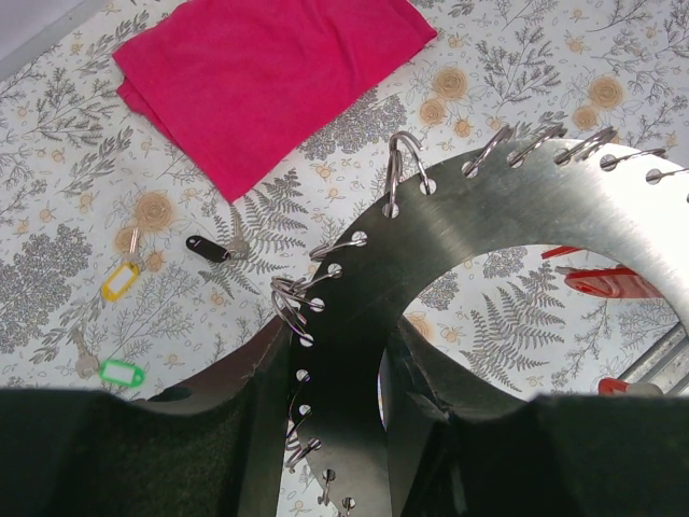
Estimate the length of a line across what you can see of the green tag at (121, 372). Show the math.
True size ≈ 4.7 cm
Edge pixels: (101, 368), (144, 378)
Apparent size = √((144 - 101)² + (378 - 368)²) = 44 px
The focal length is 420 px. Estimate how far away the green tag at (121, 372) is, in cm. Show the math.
Depth = focal length · true size / apparent size = 420 · 4.7 / 44 = 44.9 cm
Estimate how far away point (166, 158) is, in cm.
46.9
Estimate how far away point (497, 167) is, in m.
0.10
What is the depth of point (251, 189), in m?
0.47
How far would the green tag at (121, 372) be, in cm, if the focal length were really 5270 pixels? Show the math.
Depth = focal length · true size / apparent size = 5270 · 4.7 / 44 = 562.9 cm
